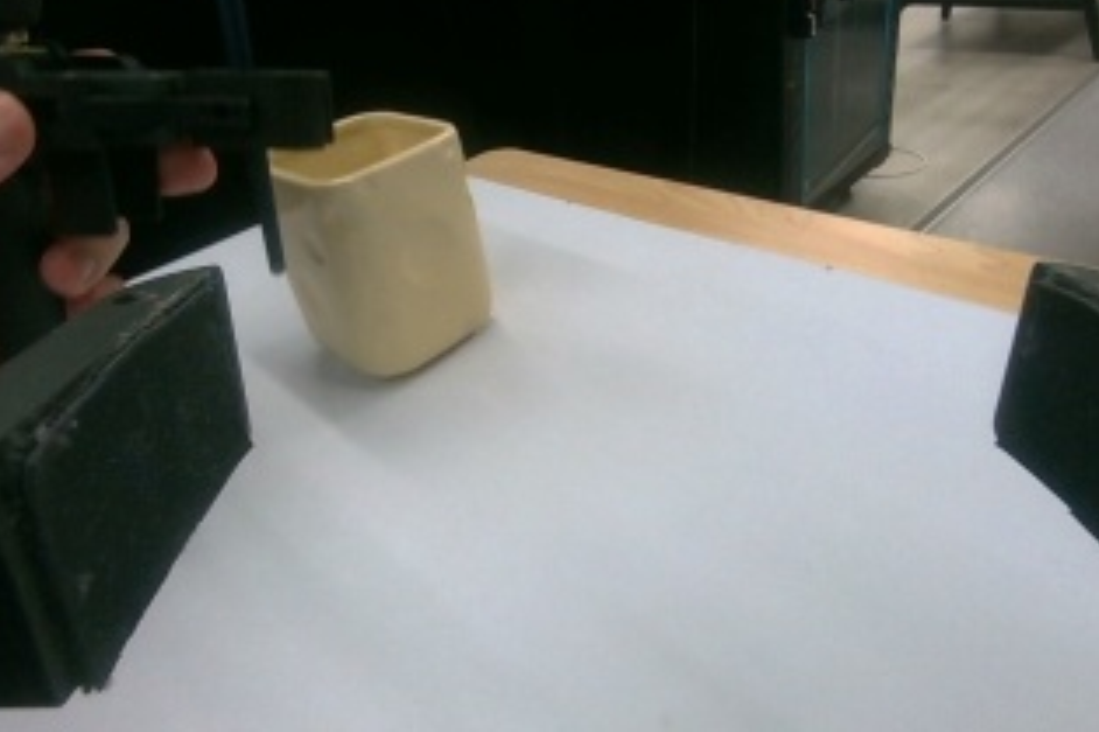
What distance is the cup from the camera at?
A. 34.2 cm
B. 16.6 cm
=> A
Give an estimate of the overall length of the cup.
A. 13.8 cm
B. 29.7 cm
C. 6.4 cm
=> A
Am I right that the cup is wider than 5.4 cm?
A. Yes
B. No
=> A
